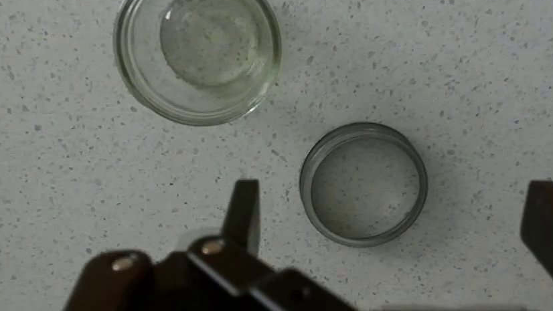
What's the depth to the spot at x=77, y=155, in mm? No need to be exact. 332 millimeters.
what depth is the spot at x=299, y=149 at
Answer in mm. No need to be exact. 337 millimeters.
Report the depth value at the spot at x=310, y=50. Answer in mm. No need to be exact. 317 millimeters.
